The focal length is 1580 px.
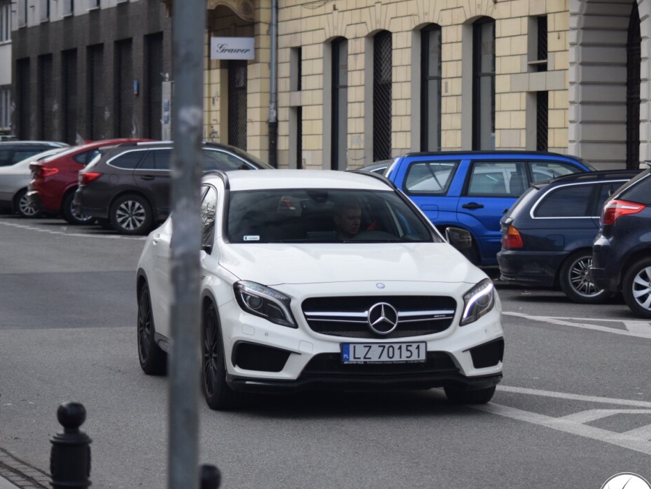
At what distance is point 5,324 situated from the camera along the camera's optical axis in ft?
48.9

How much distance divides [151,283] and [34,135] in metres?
55.0

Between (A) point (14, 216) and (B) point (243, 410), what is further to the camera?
(A) point (14, 216)

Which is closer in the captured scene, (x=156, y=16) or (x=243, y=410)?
(x=243, y=410)

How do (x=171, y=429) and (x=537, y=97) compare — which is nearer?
(x=171, y=429)

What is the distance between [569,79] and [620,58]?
1.01m

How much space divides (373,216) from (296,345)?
1602 mm

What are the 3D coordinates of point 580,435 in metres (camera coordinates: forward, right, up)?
(8.83, 1.43, -1.07)

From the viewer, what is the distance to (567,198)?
1734 centimetres

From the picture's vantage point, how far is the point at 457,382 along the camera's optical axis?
944 cm

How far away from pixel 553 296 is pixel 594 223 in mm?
1436

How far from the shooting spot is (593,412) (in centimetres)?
963

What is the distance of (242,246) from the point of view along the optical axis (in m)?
9.96

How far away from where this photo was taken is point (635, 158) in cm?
2869

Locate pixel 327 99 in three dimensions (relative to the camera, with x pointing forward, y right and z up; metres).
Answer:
(38.31, 0.04, 3.52)

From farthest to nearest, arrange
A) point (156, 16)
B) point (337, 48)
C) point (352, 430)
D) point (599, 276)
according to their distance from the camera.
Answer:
point (156, 16), point (337, 48), point (599, 276), point (352, 430)

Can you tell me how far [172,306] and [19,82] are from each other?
66428mm

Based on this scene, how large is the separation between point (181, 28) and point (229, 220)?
23.0ft

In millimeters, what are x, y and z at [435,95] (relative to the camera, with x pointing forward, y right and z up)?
(33811, 2347, 3182)

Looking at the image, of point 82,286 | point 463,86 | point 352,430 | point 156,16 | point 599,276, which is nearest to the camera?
point 352,430

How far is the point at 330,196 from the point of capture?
10.5 meters

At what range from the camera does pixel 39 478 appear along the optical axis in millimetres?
7777

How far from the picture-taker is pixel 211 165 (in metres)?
27.7
